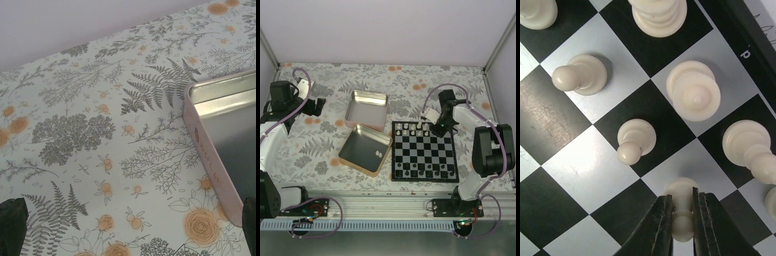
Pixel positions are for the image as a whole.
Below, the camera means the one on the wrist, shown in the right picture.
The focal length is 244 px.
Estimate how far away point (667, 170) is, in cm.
10.9
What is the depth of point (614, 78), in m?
0.098
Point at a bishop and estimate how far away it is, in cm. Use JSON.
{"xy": [752, 148], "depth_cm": 8.5}
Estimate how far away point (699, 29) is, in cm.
9.4
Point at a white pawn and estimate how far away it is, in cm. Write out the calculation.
Location: (683, 199)
Edges: (676, 240), (681, 177)
Apparent size = √((681 - 676)² + (240 - 177)²) = 63 px
Real size ≈ 2.6 cm
Distance from the camera = focal length · real size / apparent size = 244 · 2.6 / 63 = 10.1 cm
